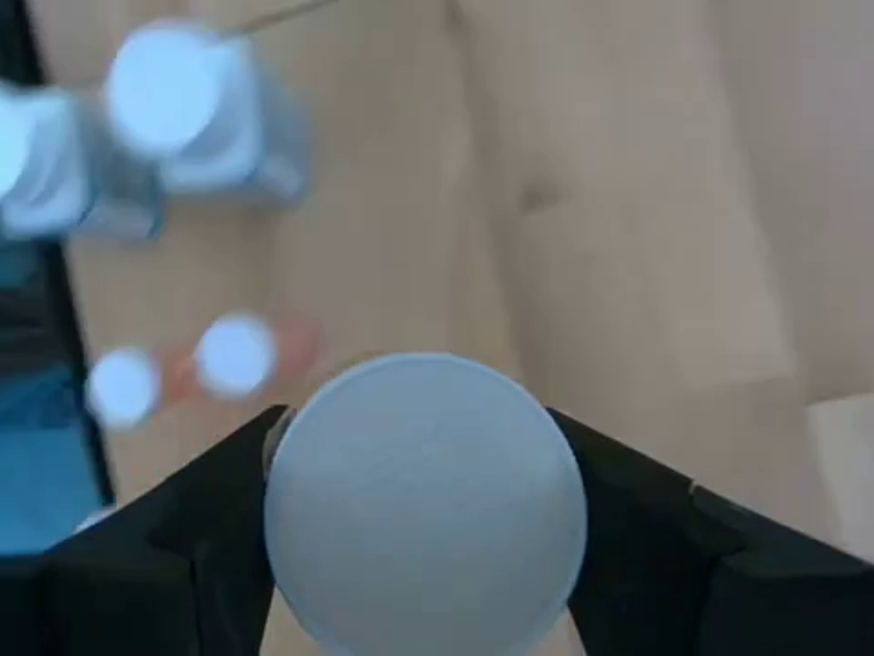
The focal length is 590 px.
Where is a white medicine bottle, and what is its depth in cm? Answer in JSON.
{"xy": [30, 166], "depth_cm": 19.4}
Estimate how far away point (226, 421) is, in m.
0.273
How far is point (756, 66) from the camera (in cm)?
25.5
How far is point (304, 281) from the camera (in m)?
0.260
